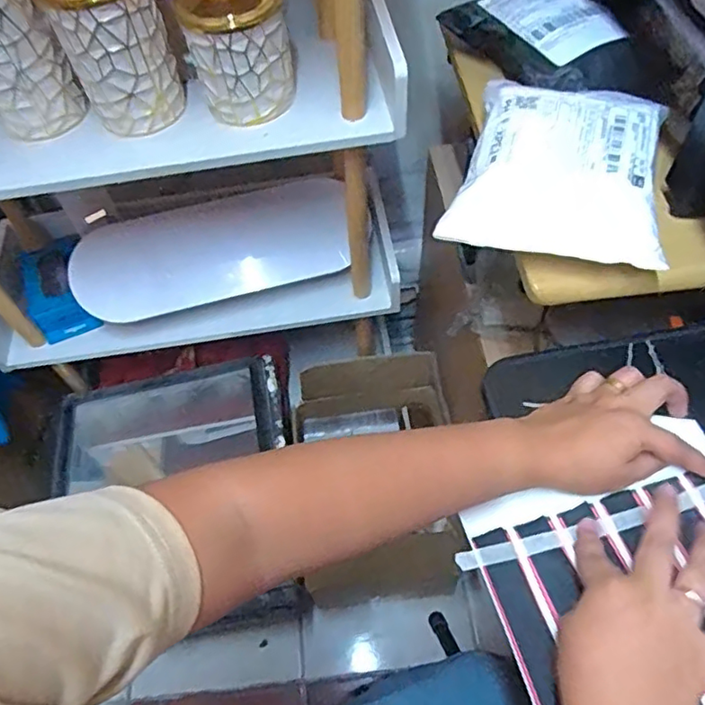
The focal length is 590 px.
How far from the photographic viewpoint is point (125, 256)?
2.683ft

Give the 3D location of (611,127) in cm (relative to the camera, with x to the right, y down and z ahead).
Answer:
(21.6, -18.8, 49.2)

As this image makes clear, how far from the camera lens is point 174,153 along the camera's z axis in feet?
1.985

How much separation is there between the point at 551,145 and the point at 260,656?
3.072 ft

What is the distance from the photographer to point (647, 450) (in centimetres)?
42.6

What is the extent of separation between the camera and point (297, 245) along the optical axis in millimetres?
832

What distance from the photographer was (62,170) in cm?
60.2

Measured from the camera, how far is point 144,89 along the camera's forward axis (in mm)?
580

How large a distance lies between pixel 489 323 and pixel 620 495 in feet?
0.953

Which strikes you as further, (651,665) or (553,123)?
(553,123)

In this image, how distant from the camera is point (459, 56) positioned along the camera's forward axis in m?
0.664

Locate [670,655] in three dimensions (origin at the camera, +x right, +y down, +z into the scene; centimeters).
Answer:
(17.8, 16.9, 33.0)

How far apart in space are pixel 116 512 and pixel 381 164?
83.6cm

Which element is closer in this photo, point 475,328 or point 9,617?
point 9,617

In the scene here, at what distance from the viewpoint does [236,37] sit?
0.546 m

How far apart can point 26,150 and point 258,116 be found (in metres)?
0.245

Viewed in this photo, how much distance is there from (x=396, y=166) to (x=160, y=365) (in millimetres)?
529

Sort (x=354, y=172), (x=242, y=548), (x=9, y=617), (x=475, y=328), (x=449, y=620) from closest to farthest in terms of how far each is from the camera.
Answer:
1. (x=9, y=617)
2. (x=242, y=548)
3. (x=475, y=328)
4. (x=354, y=172)
5. (x=449, y=620)

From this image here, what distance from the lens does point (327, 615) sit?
1.034m

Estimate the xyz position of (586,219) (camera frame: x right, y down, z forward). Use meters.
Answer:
(0.188, -0.107, 0.473)

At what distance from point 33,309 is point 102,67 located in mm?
423

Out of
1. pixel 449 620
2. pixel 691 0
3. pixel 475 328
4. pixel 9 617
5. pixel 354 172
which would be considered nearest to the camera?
pixel 9 617

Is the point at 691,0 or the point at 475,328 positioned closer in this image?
the point at 691,0
